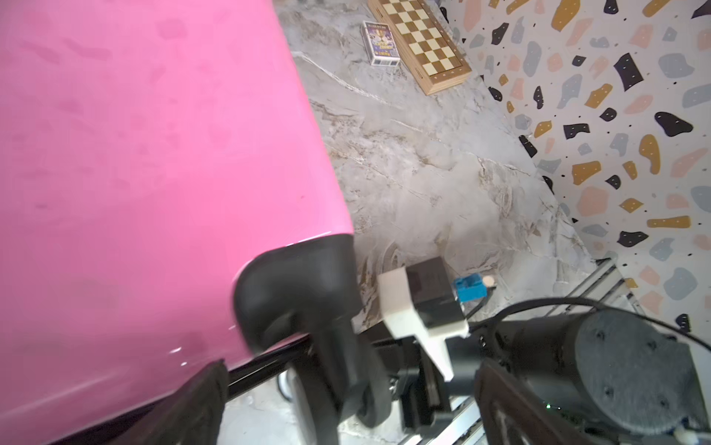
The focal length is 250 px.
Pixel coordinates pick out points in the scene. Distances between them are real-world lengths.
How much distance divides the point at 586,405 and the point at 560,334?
3.7cm

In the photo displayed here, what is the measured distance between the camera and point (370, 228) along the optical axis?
1.295ft

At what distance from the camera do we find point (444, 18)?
0.653m

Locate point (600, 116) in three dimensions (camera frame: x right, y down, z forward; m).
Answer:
(0.485, -0.206, 0.486)

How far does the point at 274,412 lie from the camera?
290 mm

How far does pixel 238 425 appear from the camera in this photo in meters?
0.277

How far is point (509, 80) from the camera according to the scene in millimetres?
585

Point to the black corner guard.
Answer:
(296,281)

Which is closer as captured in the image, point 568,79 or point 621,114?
point 621,114

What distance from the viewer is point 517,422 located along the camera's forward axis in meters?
0.071

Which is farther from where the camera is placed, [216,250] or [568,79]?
[568,79]

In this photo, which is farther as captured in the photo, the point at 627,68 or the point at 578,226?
the point at 578,226

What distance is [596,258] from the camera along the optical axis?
1.843 feet

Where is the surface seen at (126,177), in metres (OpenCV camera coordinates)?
(-0.086, -0.019, 0.095)

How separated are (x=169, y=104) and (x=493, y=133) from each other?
23.94 inches

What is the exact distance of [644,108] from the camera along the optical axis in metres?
0.438

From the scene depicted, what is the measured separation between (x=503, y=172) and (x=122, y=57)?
23.23 inches
